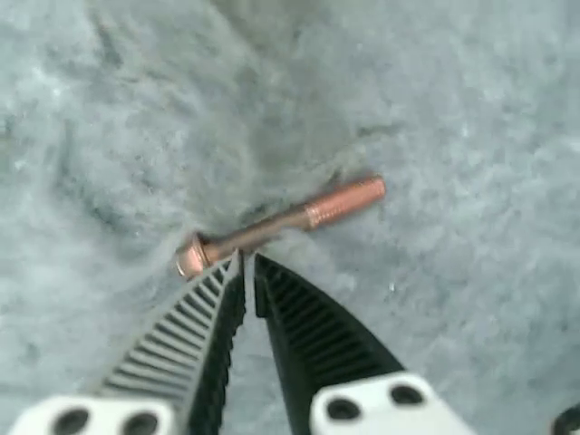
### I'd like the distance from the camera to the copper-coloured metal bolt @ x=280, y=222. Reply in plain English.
The range from the camera to the copper-coloured metal bolt @ x=280, y=222 is 14.3cm.

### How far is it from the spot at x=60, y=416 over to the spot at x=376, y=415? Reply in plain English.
The direct distance between the spot at x=60, y=416 and the spot at x=376, y=415 works out to 5.5cm.

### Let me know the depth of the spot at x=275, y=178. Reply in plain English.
Relative to the camera, the spot at x=275, y=178 sits at a depth of 14.6cm.

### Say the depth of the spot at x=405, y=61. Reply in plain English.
The camera is separated from the spot at x=405, y=61 by 14.4cm.

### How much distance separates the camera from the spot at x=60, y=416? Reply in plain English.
The spot at x=60, y=416 appears at a camera distance of 7.0cm.

